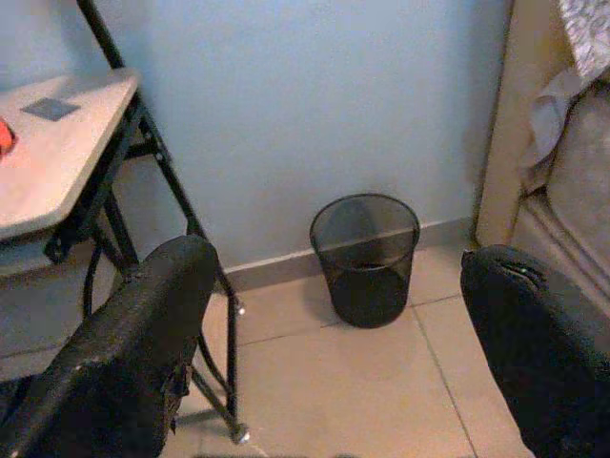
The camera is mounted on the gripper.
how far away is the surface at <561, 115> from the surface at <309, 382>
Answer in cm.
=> ~74.3 centimetres
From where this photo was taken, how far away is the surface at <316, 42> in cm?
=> ~74.9 centimetres
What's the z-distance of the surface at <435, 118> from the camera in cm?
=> ~88.5 centimetres
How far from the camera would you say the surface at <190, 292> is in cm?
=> ~8.2 centimetres
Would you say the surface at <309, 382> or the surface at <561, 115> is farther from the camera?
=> the surface at <309, 382>
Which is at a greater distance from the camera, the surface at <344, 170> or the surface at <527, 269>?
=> the surface at <344, 170>
